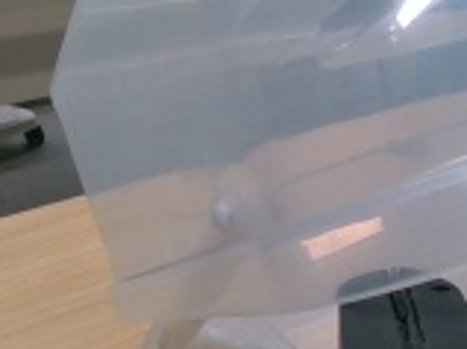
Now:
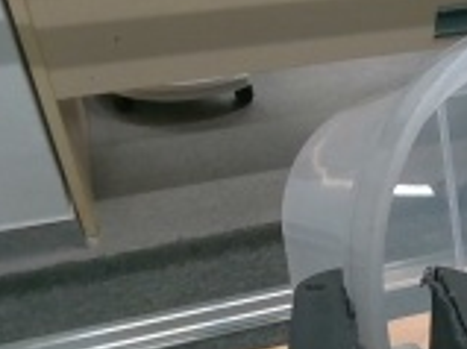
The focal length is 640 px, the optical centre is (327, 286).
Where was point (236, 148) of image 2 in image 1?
[32, 183]
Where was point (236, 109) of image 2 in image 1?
[28, 151]
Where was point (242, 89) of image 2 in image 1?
[31, 130]
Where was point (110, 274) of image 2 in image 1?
out of view
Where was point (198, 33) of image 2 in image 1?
out of view
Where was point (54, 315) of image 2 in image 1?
out of view
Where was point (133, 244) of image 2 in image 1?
out of view
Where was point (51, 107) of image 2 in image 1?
out of view
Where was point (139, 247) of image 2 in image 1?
out of view
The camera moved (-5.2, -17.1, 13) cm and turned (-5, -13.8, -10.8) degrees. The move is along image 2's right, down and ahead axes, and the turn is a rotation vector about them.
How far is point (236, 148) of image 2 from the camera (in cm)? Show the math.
Match in image 1: (32, 183)
Lens distortion: small
Corrected for the turn = (32, 183) rotated by (5, 13.8, 10.8) degrees = (226, 97)
Parallax in y = 97 - 148 = -51 px
Pixels from centre = 97 - 286 = -189 px
Depth = (focal length × move down - pixels from centre × move ahead) / parallax = (640 × (-17.1) - (-189) × 13) / (-51) = (-10944 - (-2457)) / (-51) = -8487 / (-51) = 166.4 cm
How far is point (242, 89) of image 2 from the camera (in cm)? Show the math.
Match in image 1: (31, 130)
Lens distortion: small
Corrected for the turn = (31, 130) rotated by (5, 13.8, 10.8) degrees = (233, 46)
Parallax in y = 46 - 89 = -43 px
Pixels from centre = 46 - 286 = -240 px
Depth = (focal length × move down - pixels from centre × move ahead) / parallax = (640 × (-17.1) - (-240) × 13) / (-43) = (-10944 - (-3120)) / (-43) = -7824 / (-43) = 182.0 cm
